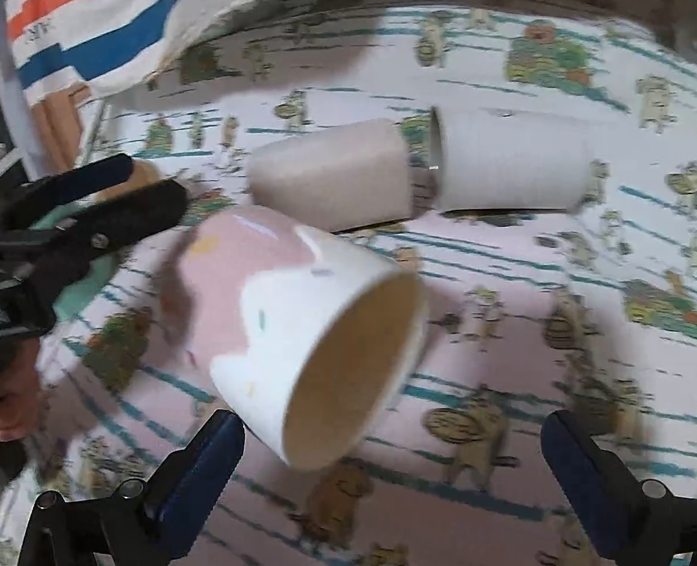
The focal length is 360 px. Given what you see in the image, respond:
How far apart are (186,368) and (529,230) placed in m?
0.245

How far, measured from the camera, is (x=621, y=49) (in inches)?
6.91

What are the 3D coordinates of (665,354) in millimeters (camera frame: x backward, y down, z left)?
(-145, 39, -185)

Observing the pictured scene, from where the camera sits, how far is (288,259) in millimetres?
108

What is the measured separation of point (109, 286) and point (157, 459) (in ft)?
0.589

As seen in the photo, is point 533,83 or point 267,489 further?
point 533,83

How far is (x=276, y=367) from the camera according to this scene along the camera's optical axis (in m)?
0.092

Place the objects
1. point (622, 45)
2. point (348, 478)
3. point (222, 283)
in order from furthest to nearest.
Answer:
point (622, 45)
point (348, 478)
point (222, 283)

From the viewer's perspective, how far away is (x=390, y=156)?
0.695ft

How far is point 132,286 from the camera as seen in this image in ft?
0.836

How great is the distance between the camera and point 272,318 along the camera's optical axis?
98 mm

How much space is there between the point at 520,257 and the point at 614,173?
13.8 cm

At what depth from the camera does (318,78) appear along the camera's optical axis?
0.320 metres

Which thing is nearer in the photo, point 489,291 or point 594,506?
point 594,506

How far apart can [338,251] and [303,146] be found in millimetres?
139

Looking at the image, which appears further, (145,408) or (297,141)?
(297,141)

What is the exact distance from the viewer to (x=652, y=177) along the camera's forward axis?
0.694 feet

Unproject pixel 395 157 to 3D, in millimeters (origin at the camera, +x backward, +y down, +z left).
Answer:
(-212, -78, -28)

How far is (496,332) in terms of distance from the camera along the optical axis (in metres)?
0.175

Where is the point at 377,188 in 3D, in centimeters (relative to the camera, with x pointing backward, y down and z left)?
(-22.4, -6.1, -1.8)

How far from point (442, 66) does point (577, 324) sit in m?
0.239

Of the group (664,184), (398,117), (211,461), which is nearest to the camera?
(211,461)

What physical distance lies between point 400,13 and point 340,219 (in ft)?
0.663
